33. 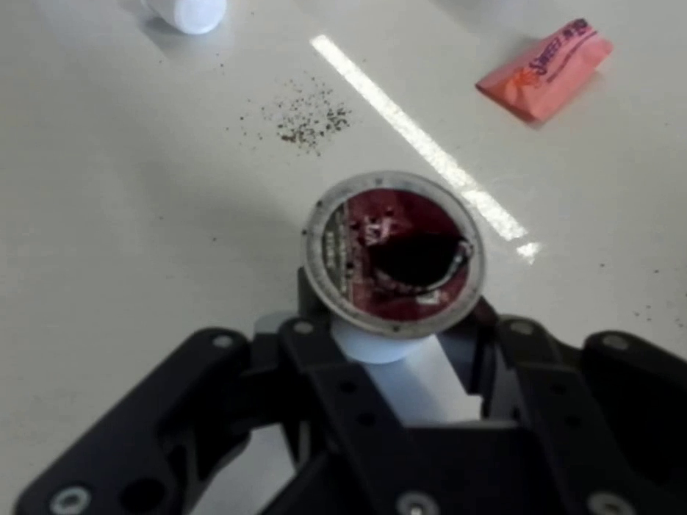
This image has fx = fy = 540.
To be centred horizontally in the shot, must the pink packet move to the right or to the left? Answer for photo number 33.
left
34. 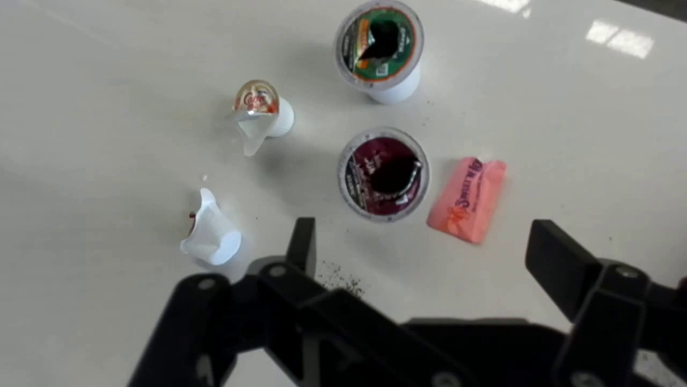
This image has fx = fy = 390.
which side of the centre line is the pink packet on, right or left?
right
